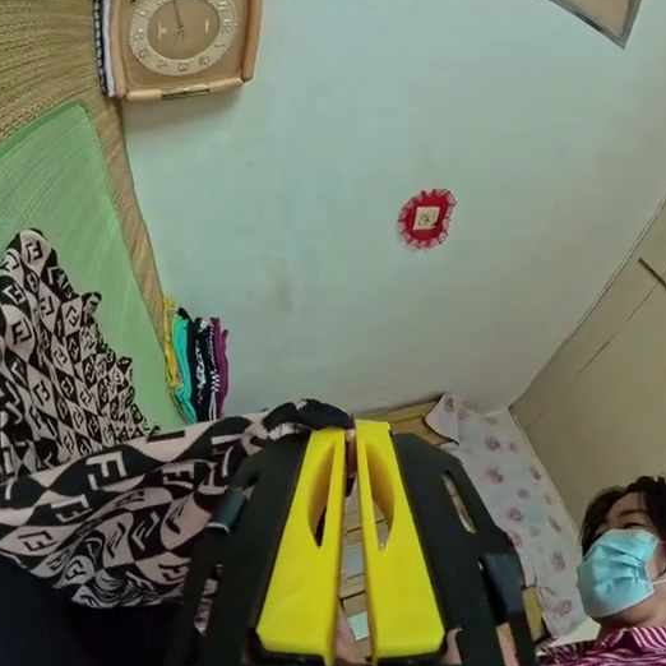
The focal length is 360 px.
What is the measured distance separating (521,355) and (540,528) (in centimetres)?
135.6

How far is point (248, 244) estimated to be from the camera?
1.376 meters

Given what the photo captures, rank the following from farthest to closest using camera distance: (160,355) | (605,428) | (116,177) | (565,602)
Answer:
(605,428) → (565,602) → (160,355) → (116,177)

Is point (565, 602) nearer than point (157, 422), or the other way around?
point (157, 422)

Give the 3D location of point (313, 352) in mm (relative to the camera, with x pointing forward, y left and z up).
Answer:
(1902, 105, -101)

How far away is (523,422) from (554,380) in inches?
22.60

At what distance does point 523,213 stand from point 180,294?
1.632 meters

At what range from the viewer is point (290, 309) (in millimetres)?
1663

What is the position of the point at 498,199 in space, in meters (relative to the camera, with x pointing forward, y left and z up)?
(1.553, -0.746, 0.660)

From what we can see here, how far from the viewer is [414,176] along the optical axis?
1382mm

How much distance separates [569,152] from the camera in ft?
4.693

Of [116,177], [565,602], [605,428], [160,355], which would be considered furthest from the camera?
[605,428]

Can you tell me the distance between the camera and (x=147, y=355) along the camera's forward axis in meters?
0.972

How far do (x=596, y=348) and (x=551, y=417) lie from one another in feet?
2.546

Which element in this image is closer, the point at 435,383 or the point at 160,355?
the point at 160,355

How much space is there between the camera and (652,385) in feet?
6.377

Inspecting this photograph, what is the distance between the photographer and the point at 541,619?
1.453 meters

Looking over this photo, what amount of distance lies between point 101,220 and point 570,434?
132.60 inches

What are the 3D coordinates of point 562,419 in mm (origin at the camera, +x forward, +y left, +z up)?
(2698, -2031, -654)

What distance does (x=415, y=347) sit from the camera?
2139 millimetres

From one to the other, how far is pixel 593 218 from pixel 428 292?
116.2 cm

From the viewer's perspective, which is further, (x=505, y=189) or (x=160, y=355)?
(x=505, y=189)

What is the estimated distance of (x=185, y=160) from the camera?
42.60 inches
